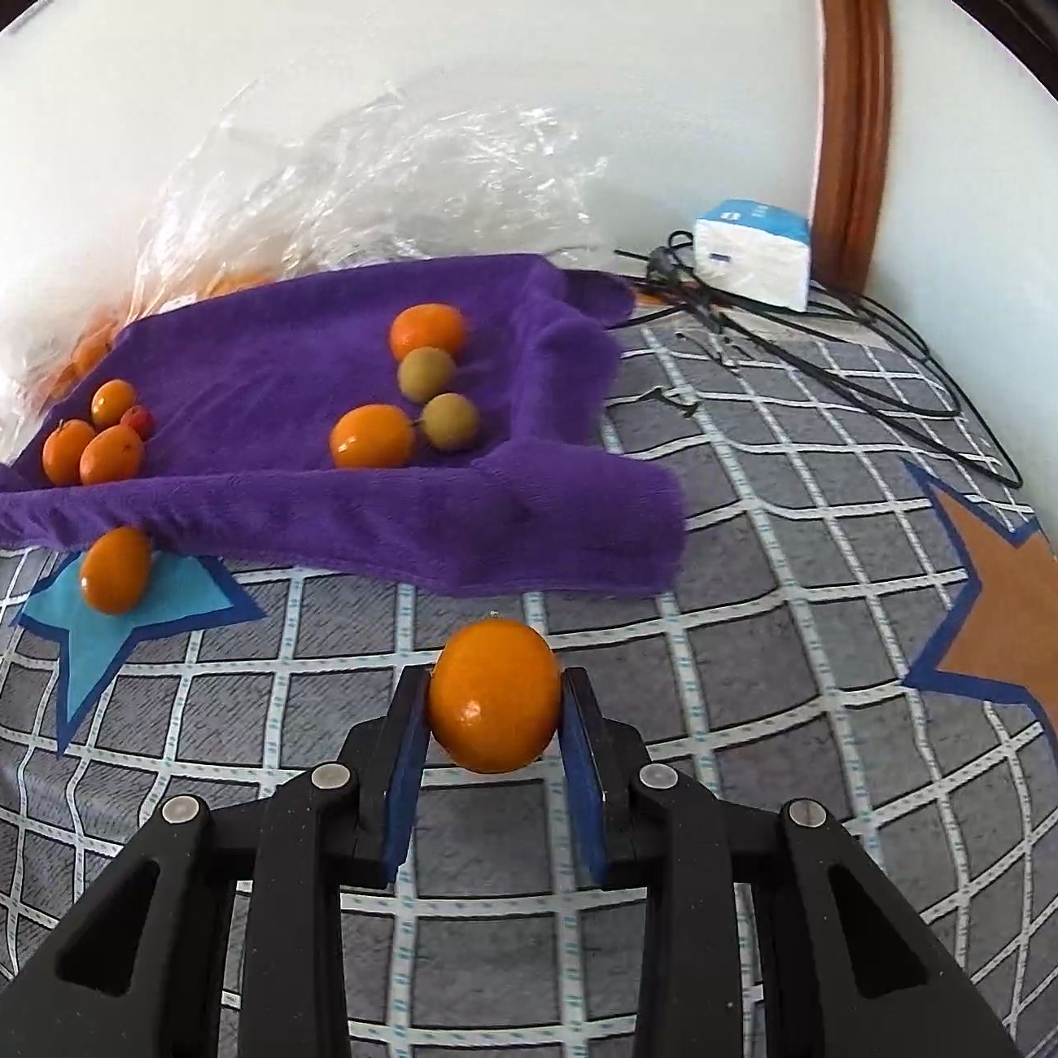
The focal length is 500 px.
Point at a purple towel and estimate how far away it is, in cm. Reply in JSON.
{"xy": [247, 380], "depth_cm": 26.9}
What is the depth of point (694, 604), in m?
0.153
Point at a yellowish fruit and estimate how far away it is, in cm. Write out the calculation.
Pixel: (450, 420)
Edges: (424, 435), (476, 409)
Apparent size = sqrt((476 - 424)^2 + (435 - 409)^2) = 58 px
True size ≈ 2.3 cm
Distance from the camera = focal length * true size / apparent size = 500 * 2.3 / 58 = 19.8 cm
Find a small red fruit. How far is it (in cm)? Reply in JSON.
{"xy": [138, 417], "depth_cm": 23.8}
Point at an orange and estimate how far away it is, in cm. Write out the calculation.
Pixel: (495, 681)
Edges: (428, 695), (561, 695)
Apparent size = 561 - 428 = 133 px
True size ≈ 2.9 cm
Distance from the camera = focal length * true size / apparent size = 500 * 2.9 / 133 = 10.9 cm
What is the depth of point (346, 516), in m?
0.161
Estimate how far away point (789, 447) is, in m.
0.195
